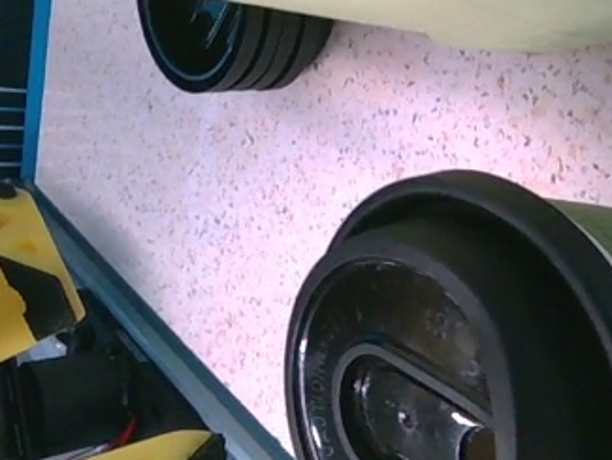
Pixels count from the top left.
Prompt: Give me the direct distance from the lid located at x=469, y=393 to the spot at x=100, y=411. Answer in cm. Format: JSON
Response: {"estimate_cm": 42.2}

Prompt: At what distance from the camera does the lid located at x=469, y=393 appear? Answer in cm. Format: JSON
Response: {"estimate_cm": 11.9}

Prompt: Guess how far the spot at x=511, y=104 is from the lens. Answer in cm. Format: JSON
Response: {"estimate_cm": 25.9}

